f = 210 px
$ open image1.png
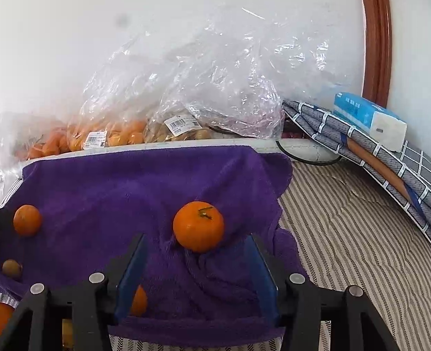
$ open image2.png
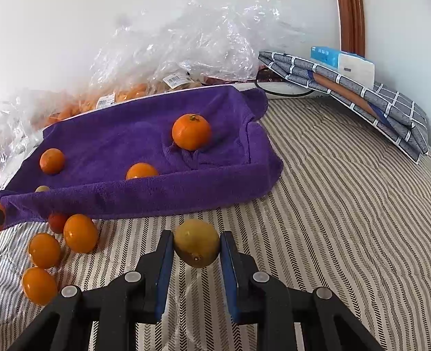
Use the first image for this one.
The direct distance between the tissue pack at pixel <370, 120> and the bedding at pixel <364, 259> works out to 8.3in.
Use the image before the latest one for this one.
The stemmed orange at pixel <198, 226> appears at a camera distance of 6.3in.
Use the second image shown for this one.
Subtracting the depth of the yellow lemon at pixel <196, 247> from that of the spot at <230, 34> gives 8.1in.
